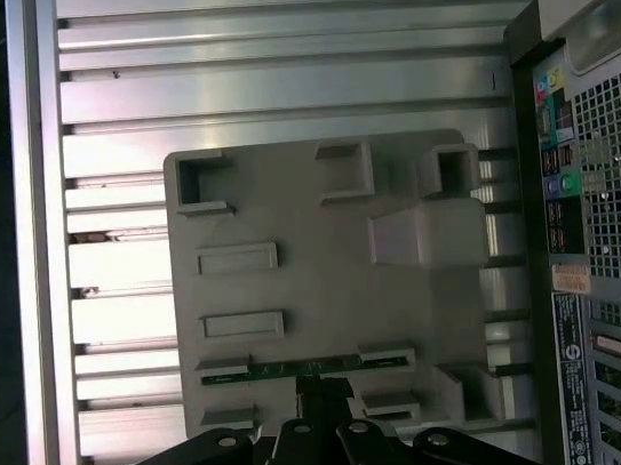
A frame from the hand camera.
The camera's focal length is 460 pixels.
What distance is the grey holder tray located at x=307, y=287 from the camera at in millimeters?
Answer: Roughly 318 millimetres.
depth from camera for the spot at x=4, y=106
Use millimeters.
Answer: Roughly 1134 millimetres.
Which of the spot at x=590, y=19 and the spot at x=318, y=403 is at the greater distance from the camera?
Answer: The spot at x=590, y=19.
Guess how far the spot at x=559, y=371 is from the lens. Use millimeters.
Answer: Roughly 318 millimetres.
How far back from the lens is the spot at x=340, y=342 in millimeters?
Answer: Roughly 320 millimetres.
What depth does the camera see the spot at x=555, y=387 at in millimeters?
Answer: Roughly 321 millimetres.
the depth at the spot at x=581, y=179 in millimeters?
Answer: Roughly 280 millimetres.
